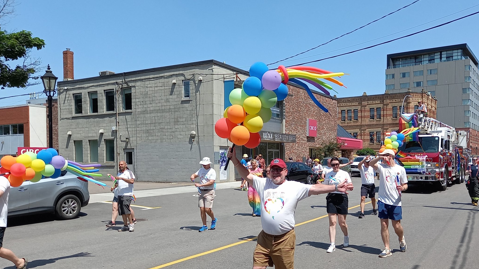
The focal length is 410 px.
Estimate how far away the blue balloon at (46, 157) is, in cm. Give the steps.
Edges: (37, 154), (57, 154)
Actual size ≈ 30.6 cm
Size in the image = 57 - 37 = 20 px
Distance from the camera = focal length × actual size / size in the image = 410 × 30.6 / 20 = 627.3 cm
